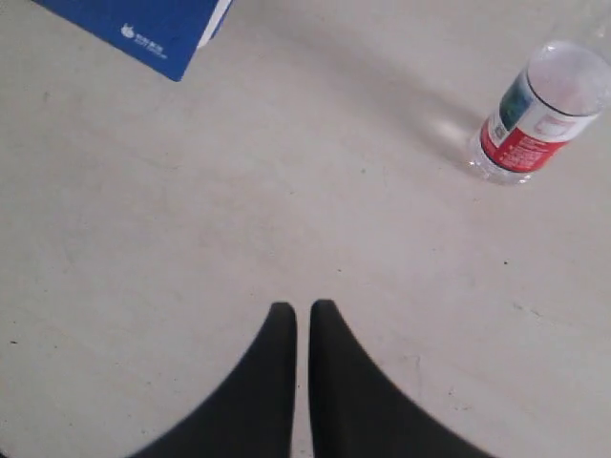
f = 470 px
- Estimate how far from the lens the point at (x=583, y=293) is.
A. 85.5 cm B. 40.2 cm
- B
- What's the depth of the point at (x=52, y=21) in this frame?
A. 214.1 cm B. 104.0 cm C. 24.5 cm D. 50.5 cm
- D
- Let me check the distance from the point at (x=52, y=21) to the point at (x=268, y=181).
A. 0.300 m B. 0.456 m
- A
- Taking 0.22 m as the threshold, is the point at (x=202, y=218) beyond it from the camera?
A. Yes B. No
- A
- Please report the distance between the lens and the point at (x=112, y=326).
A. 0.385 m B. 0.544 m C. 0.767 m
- A
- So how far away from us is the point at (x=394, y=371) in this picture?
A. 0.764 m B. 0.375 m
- B
